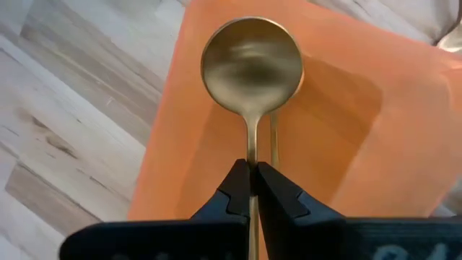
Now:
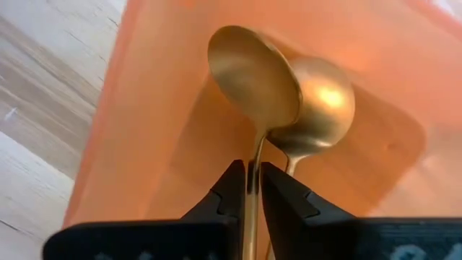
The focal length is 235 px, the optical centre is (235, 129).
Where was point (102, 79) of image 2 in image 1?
[165, 73]
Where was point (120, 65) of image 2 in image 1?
[176, 64]
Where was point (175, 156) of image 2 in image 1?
[210, 122]
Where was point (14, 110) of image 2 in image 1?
[112, 98]
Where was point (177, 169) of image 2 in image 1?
[212, 131]
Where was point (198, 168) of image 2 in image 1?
[226, 130]
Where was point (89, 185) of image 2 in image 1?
[153, 149]
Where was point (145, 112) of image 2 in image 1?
[190, 92]
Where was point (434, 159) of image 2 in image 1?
[397, 109]
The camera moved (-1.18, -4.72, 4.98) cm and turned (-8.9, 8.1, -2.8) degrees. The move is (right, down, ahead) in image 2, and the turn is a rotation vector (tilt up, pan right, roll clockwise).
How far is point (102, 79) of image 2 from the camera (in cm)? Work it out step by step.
Same point in image 1: (165, 73)
Lens distortion: small
Without the rotation = (165, 73) rotated by (8.9, -8.1, 2.8) degrees = (126, 23)
Disparity in y = 23 - 79 = -56 px
Pixels from centre = 23 - 129 = -106 px
Depth = (focal length · move down - pixels from centre · move ahead) / disparity = (235 · (-4.72) - (-106) · 4.98) / (-56) = (-1109.2 - (-527.88)) / (-56) = -581.32 / (-56) = 10.4 cm
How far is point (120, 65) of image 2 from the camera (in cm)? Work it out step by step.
Same point in image 1: (176, 64)
Lens distortion: small
Without the rotation = (176, 64) rotated by (8.9, -8.1, 2.8) degrees = (139, 14)
Disparity in y = 14 - 65 = -51 px
Pixels from centre = 14 - 129 = -115 px
Depth = (focal length · move down - pixels from centre · move ahead) / disparity = (235 · (-4.72) - (-115) · 4.98) / (-51) = (-1109.2 - (-572.7)) / (-51) = -536.5 / (-51) = 10.5 cm
